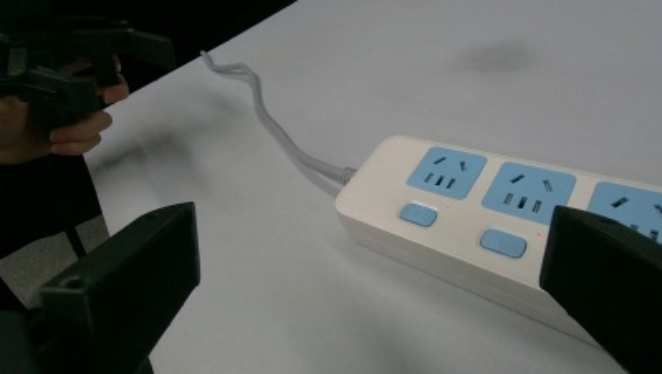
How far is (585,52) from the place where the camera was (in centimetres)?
27.7

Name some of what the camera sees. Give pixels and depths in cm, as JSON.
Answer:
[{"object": "power strip", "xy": [479, 212], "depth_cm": 17.3}]

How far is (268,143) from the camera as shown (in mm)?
327

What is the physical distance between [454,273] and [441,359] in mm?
39

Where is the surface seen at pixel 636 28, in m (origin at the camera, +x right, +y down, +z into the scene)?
(0.237, -0.123, 0.277)

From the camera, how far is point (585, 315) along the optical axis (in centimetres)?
8.0

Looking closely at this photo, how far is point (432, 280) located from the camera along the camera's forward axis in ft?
0.61

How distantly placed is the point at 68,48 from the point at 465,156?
0.32 metres

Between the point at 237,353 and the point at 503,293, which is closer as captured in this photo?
the point at 503,293

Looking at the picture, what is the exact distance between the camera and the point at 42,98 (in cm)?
24.2

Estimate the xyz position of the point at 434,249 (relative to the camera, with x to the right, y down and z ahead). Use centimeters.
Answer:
(4.8, 2.9, 16.8)

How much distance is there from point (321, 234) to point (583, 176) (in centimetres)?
14.5

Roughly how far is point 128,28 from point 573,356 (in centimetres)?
39.1

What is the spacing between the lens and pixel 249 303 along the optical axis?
0.696ft

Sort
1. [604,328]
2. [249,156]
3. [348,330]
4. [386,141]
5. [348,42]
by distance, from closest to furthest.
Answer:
[604,328]
[348,330]
[386,141]
[249,156]
[348,42]

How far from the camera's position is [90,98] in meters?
0.24

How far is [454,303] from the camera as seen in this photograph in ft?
0.58

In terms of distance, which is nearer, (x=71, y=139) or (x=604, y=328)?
(x=604, y=328)
